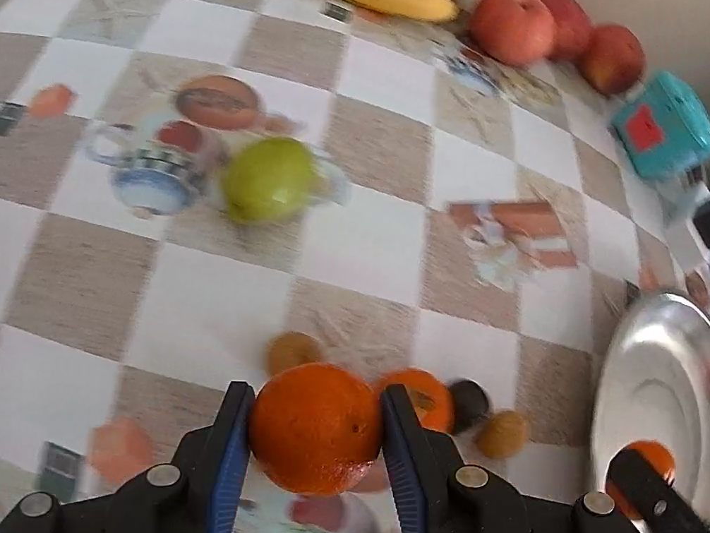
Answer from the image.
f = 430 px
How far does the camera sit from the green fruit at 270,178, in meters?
0.187 m

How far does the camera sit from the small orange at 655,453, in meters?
0.136 m

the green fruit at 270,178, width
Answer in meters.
0.044 m

